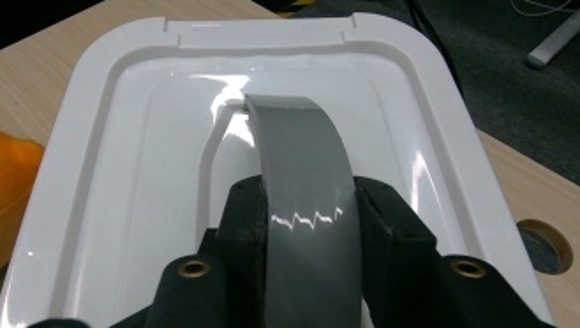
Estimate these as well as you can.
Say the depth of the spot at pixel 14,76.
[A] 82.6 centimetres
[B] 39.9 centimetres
B
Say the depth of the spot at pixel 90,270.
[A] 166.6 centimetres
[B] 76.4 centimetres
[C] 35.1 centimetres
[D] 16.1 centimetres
D
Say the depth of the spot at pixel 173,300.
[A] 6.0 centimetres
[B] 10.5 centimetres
A
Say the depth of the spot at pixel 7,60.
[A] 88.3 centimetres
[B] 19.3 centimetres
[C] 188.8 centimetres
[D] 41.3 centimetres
D
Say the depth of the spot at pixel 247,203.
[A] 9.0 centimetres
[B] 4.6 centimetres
A
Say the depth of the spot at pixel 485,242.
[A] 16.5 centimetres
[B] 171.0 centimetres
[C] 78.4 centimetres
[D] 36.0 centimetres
A
